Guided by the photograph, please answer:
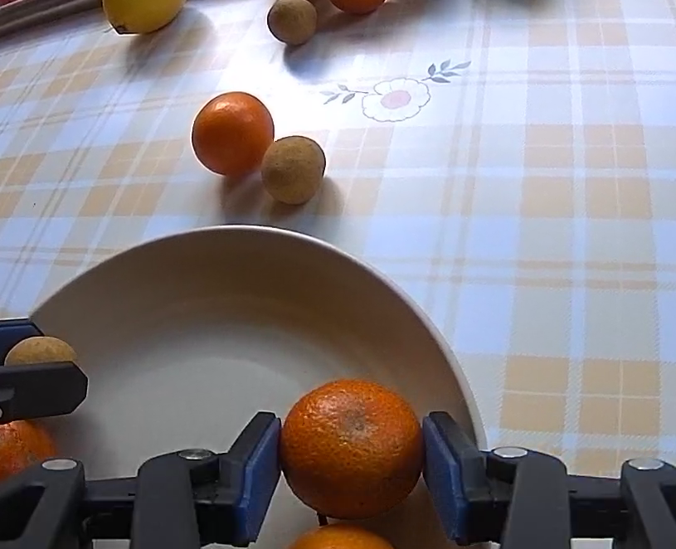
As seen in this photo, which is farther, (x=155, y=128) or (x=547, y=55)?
(x=155, y=128)

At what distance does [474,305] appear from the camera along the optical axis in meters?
0.202

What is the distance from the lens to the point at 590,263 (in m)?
0.198

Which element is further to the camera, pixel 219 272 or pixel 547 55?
pixel 547 55

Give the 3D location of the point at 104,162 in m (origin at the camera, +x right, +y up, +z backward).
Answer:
(-0.123, 0.059, -0.309)

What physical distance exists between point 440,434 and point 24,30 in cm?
52.5

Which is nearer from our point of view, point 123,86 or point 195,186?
point 195,186

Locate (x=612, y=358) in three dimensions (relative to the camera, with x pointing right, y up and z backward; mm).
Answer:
(85, -26, -177)

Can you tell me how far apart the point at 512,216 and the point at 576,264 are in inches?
1.23

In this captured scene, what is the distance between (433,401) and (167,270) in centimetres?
11.1

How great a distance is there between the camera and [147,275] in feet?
0.732

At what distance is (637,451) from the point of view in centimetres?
15.9

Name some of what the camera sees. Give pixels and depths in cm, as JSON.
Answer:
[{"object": "orange", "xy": [352, 444], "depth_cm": 12.7}]

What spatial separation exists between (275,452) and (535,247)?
0.404ft

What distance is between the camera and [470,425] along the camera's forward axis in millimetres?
138

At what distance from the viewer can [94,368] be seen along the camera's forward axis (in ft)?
0.734

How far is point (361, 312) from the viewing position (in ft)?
0.627

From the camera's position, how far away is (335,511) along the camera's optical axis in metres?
0.129
